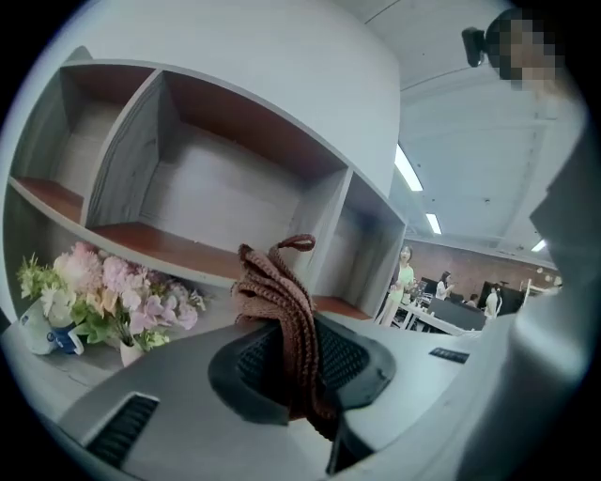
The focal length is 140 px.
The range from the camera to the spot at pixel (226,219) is 25.2 cm.
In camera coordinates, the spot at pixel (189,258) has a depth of 14.8 cm.
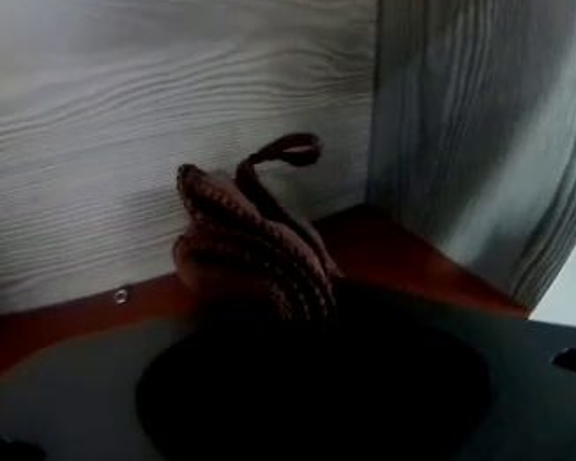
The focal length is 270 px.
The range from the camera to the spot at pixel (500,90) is 8.8 cm.
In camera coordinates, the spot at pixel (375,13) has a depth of 12.0 cm.
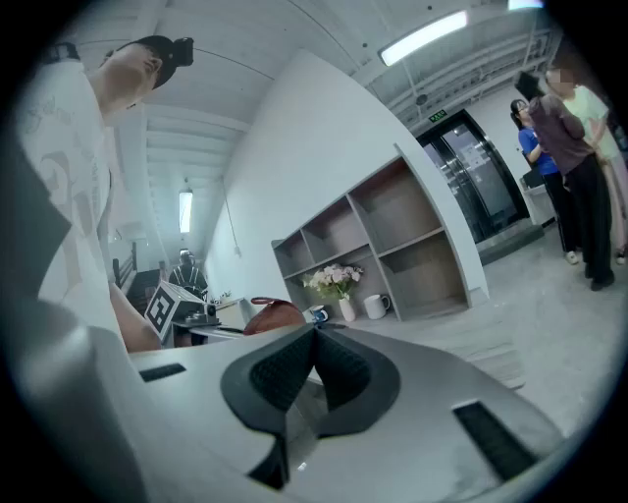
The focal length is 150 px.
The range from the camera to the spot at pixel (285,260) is 100.1 cm.
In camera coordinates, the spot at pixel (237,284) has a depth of 201.5 cm.
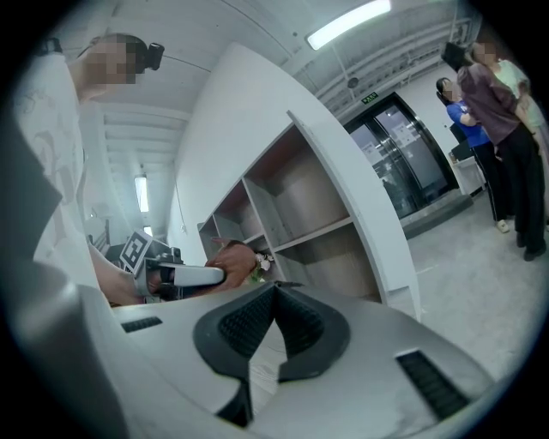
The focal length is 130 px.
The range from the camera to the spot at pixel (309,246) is 46.3 cm.
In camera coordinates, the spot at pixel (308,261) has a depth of 46.9 cm.
